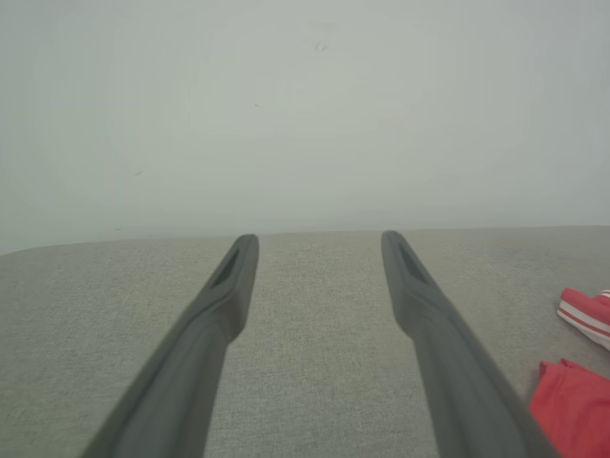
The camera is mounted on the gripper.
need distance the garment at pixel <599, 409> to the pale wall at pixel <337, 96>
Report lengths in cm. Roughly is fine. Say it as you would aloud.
fifty centimetres

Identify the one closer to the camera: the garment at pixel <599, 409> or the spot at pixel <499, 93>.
the garment at pixel <599, 409>

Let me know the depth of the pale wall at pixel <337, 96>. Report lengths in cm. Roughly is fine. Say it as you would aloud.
fifty-two centimetres

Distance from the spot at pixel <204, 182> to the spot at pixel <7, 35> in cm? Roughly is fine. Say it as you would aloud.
thirty-four centimetres

